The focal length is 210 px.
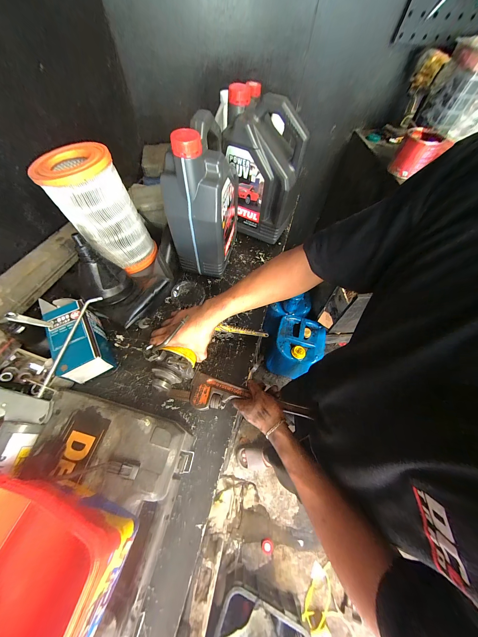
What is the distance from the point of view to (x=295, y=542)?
105.9 centimetres

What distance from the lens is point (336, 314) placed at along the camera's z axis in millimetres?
1104

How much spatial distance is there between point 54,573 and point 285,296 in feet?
1.958

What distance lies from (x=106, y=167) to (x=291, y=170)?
1.458 ft

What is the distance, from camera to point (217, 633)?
0.817 m

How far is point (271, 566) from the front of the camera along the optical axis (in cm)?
100.8

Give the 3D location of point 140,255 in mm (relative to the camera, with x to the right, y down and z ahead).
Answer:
(-285, -181, 603)

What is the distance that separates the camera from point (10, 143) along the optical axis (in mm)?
474

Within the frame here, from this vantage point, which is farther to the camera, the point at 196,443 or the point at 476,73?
the point at 476,73

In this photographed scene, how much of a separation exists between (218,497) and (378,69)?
189.8 cm

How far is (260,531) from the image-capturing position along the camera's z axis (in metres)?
1.047

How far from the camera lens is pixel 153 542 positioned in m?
0.326

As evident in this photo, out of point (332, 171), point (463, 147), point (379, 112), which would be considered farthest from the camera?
point (332, 171)

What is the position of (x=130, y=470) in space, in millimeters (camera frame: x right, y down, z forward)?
(-171, 241, 330)

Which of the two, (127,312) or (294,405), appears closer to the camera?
(294,405)

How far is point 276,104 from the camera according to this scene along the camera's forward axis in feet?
1.565

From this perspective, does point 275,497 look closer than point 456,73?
No

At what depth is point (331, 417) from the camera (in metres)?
0.324

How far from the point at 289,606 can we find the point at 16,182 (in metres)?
1.822

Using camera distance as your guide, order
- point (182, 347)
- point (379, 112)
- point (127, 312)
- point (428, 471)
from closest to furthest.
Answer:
point (428, 471)
point (182, 347)
point (127, 312)
point (379, 112)

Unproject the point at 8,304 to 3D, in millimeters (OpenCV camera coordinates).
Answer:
(-526, -32, 477)

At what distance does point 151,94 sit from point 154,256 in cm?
65.0

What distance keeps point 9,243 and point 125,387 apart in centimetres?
47.6
